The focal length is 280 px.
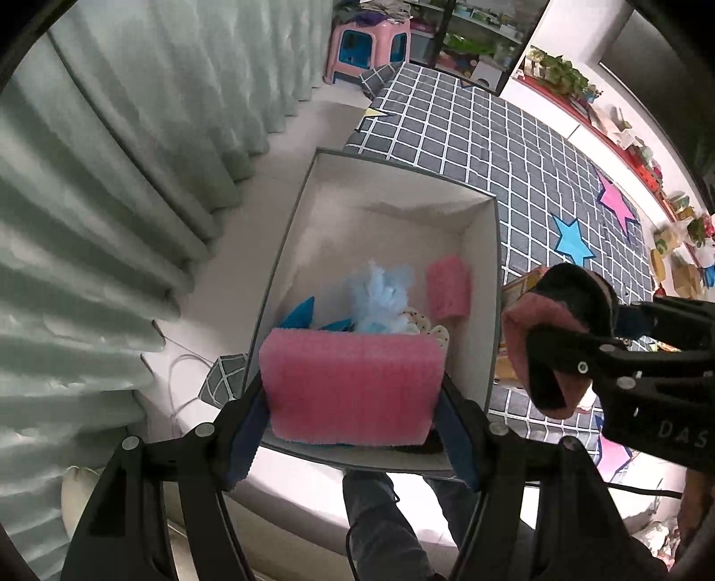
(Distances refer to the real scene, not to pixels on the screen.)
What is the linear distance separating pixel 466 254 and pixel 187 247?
82.6 centimetres

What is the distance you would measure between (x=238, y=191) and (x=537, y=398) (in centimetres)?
107.9

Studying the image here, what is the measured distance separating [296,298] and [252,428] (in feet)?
0.762

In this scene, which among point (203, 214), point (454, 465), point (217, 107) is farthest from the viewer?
point (203, 214)

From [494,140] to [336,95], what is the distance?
1129 millimetres

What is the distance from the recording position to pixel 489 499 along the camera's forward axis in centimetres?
4.8

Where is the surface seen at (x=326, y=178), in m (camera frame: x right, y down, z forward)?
(-0.029, -0.147, 0.295)

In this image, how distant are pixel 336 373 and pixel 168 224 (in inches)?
30.85

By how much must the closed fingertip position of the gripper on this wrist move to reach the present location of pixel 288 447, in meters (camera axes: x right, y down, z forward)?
(-0.049, 0.077, 0.061)

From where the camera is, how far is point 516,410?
1.002ft

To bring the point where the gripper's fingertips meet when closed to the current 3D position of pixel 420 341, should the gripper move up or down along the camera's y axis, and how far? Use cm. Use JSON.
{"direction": "up", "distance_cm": 2.0}

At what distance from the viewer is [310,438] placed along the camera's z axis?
10.7 centimetres

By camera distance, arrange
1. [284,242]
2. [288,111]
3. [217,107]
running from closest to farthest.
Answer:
[284,242] → [217,107] → [288,111]

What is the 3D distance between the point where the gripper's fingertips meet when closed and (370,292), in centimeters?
14.4

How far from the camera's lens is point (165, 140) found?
495mm

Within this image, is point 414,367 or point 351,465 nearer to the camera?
point 414,367

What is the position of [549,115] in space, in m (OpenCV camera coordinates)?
(1.288, -1.225, 1.093)

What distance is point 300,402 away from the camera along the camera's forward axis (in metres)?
0.101

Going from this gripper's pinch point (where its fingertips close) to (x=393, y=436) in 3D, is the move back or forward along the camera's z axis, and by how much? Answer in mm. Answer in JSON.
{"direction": "back", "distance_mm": 25}

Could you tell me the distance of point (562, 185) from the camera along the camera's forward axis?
40.8 cm

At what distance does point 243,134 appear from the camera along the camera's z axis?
0.820 metres

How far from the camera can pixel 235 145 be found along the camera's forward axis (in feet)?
2.555

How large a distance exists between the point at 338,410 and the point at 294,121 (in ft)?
4.451

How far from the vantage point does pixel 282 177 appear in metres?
0.994

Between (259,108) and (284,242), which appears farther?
(259,108)

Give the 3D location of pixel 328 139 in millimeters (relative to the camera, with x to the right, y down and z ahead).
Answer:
(-100, -736, 1060)

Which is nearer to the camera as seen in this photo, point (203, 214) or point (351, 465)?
point (351, 465)
